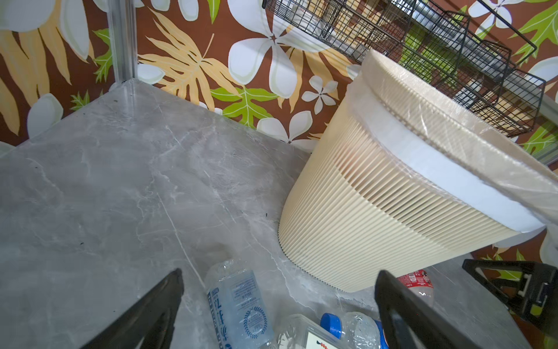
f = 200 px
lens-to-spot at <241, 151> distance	49.3 centimeters
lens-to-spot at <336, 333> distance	27.1 centimeters
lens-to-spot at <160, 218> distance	31.0 centimeters
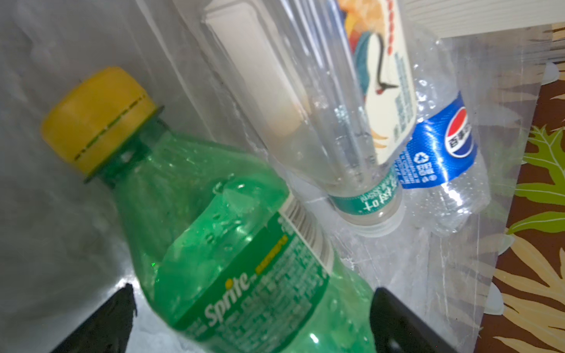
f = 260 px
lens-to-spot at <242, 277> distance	7.7 centimeters
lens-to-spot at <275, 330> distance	8.5 centimeters
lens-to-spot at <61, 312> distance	9.0 centimeters
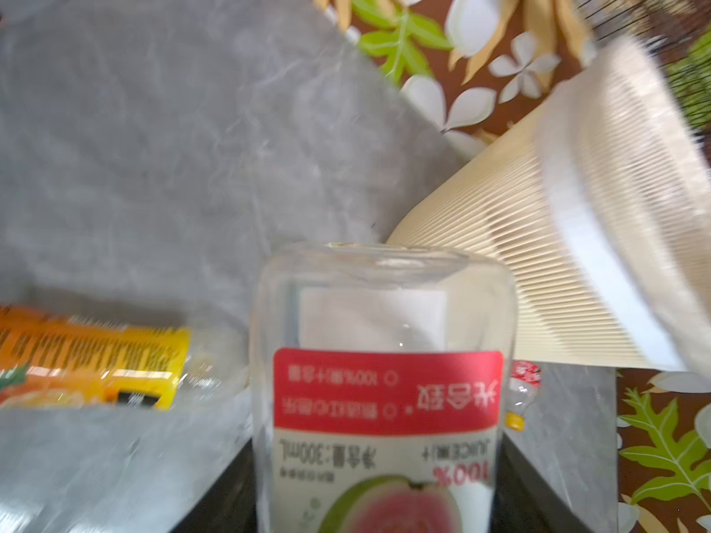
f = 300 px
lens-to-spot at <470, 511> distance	6.2 centimeters
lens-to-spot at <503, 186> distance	23.7 centimeters
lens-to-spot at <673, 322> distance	17.7 centimeters
